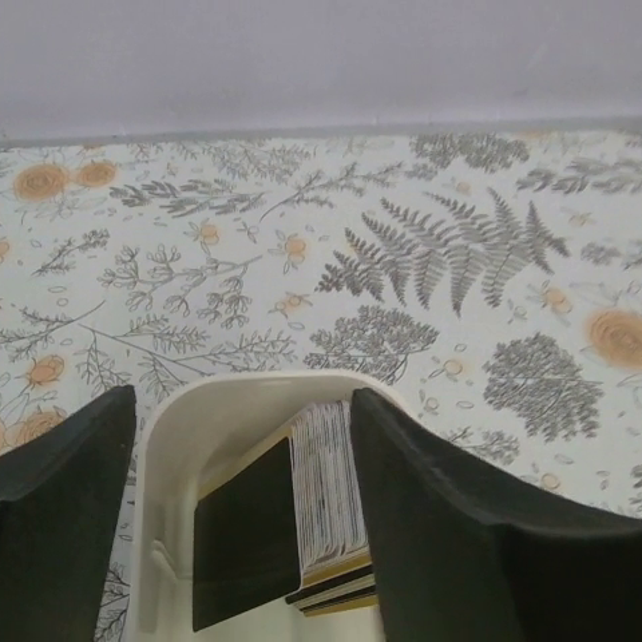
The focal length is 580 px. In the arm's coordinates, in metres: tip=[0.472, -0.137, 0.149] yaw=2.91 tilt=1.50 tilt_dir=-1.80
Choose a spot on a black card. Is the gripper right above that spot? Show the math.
Black card: at (244, 535)
Going straight down, the gripper lands at: (255, 504)
Error right in the picture: about -0.005 m
Error up in the picture: about -0.008 m
Picture right, in the arm's axes = (cos(yaw), sin(yaw)) = (cos(2.91), sin(2.91)) = (-0.973, 0.230)
Picture up, in the arm's axes = (-sin(yaw), cos(yaw)) = (-0.230, -0.973)
Move = error right * picture right + error up * picture up = -0.005 * (-0.973, 0.230) + (-0.008) * (-0.230, -0.973) = (0.007, 0.007) m
Goal = tip + move = (0.472, -0.137) + (0.007, 0.007) = (0.479, -0.130) m
Distance to move = sqrt(0.007^2 + 0.007^2) = 0.010 m
Lined up (within 0.02 m)? 0.010 < 0.02, so yes
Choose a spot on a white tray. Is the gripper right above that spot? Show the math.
White tray: at (181, 443)
Going straight down, the gripper lands at: (255, 504)
Error right in the picture: about -0.032 m
Error up in the picture: about 0.031 m
Picture right, in the arm's axes = (cos(yaw), sin(yaw)) = (cos(2.91), sin(2.91)) = (-0.973, 0.230)
Picture up, in the arm's axes = (-sin(yaw), cos(yaw)) = (-0.230, -0.973)
Move = error right * picture right + error up * picture up = -0.032 * (-0.973, 0.230) + 0.031 * (-0.230, -0.973) = (0.024, -0.038) m
Goal = tip + move = (0.472, -0.137) + (0.024, -0.038) = (0.496, -0.175) m
Distance to move = sqrt(0.024^2 + (-0.038)^2) = 0.045 m
Lined up (within 0.02 m)? 0.045 >= 0.02, so no
